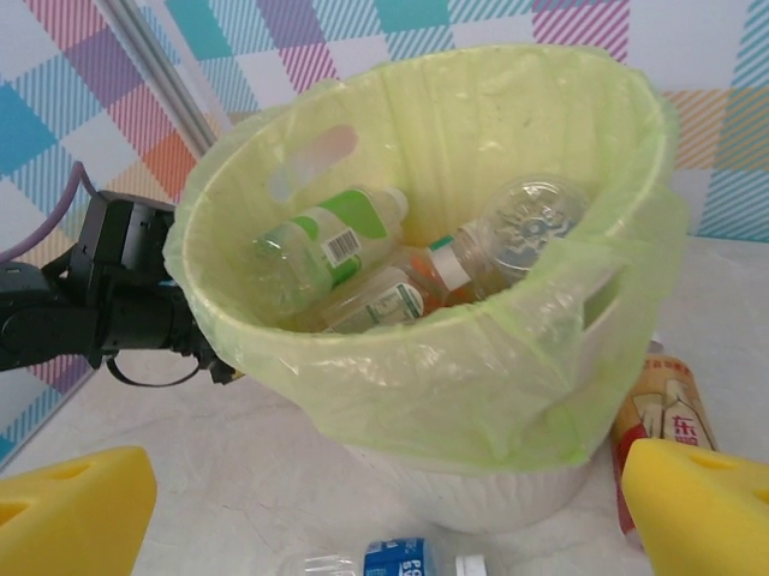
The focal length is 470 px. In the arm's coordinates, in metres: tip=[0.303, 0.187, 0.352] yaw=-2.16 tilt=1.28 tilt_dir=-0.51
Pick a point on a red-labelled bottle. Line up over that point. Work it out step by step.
Red-labelled bottle: at (662, 415)
Going straight down, the gripper lands: below the picture
Gap right in the picture ≈ 0.143 m
Gap up in the picture ≈ 0.148 m
Picture right, in the arm's axes = (cos(yaw), sin(yaw)) = (cos(-2.16), sin(-2.16)) = (-0.556, -0.831)
Picture up, in the arm's axes = (-sin(yaw), cos(yaw)) = (0.831, -0.556)
Move = gap right · picture right + gap up · picture up = 0.143 · (-0.556, -0.831) + 0.148 · (0.831, -0.556) = (0.043, -0.201) m
New position = tip + move = (0.303, 0.187) + (0.043, -0.201) = (0.346, -0.014) m
Distance to move = √(0.043² + (-0.201)²) = 0.206 m
Lined up already (within 0.02 m)? 0.206 ≥ 0.02, so no
